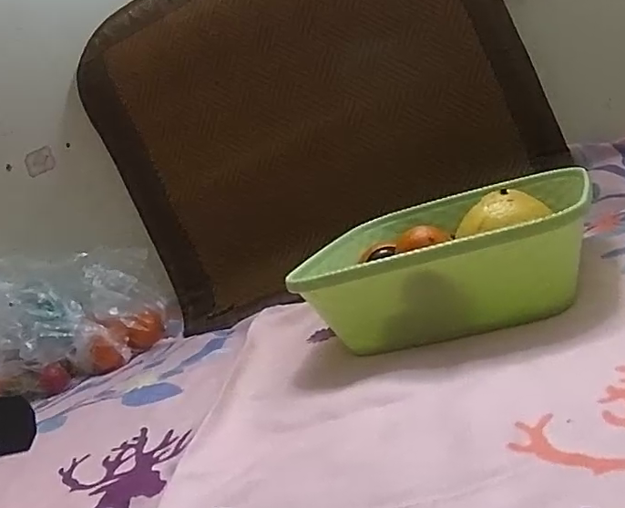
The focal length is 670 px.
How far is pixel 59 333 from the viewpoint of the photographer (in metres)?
0.587

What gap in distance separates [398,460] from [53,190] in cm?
52.9

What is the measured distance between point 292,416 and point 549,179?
25.0cm

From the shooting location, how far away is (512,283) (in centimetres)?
32.0

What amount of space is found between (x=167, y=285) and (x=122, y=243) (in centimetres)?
6.3

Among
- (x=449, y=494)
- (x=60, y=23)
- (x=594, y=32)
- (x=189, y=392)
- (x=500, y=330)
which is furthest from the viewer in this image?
(x=60, y=23)

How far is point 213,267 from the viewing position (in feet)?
2.096

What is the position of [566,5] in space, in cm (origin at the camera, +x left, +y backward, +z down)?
(-21.7, -55.1, -23.0)

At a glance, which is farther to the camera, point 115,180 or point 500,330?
point 115,180

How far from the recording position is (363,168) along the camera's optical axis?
59.0cm

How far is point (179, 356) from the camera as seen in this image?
1.766 feet

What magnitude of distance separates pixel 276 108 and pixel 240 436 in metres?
0.351

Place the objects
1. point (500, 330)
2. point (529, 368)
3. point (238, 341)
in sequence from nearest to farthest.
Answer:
1. point (529, 368)
2. point (500, 330)
3. point (238, 341)

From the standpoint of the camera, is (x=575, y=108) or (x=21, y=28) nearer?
(x=575, y=108)

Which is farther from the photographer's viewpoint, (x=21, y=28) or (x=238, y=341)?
(x=21, y=28)

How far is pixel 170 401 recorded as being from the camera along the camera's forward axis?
0.418 m

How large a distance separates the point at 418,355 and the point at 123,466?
0.552ft

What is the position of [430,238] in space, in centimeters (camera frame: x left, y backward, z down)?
(-6.0, -34.2, -0.8)

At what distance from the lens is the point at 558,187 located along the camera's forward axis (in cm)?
44.1

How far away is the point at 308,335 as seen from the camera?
44.6 cm

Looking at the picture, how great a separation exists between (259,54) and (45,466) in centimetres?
38.1

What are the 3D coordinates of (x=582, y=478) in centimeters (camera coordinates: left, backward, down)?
(-8.5, -19.4, 7.0)

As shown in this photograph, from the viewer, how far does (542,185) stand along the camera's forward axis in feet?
1.474
